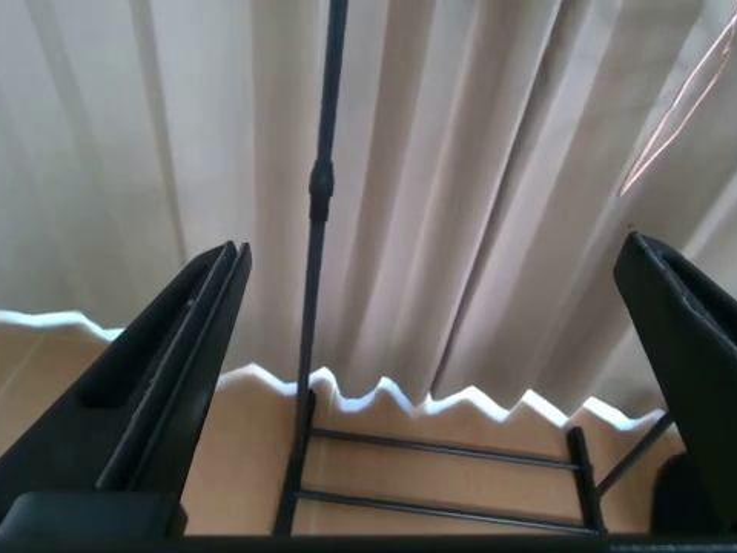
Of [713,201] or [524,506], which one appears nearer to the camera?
[713,201]

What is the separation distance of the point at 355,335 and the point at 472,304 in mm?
297

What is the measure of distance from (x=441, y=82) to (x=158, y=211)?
2.150 feet

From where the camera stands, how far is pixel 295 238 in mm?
1096

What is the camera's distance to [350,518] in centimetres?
119.6

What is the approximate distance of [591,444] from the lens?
1408mm

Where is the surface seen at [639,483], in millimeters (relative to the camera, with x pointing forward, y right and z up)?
(1333, 740, -564)

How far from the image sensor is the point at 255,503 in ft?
3.921

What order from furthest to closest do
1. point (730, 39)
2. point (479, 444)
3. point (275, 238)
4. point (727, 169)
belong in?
point (479, 444) > point (275, 238) > point (727, 169) > point (730, 39)

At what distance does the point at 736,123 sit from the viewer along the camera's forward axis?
839 millimetres

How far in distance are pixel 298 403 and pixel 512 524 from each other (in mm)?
620

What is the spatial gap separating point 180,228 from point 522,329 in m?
0.836

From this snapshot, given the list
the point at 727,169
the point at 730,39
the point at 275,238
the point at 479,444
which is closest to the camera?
the point at 730,39

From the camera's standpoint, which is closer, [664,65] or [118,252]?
[664,65]

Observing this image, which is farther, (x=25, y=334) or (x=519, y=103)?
(x=25, y=334)

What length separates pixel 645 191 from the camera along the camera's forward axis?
98.0cm

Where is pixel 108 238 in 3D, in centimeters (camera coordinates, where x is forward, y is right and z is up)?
(119.4, -59.8, 8.7)

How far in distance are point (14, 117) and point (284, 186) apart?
52.6 cm

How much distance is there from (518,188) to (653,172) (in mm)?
272

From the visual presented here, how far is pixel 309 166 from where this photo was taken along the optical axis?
96.7 centimetres

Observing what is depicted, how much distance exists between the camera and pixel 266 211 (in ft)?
3.498

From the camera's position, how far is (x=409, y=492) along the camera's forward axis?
49.58 inches

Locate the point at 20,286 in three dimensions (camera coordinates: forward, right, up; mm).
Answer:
(1367, -909, -26)
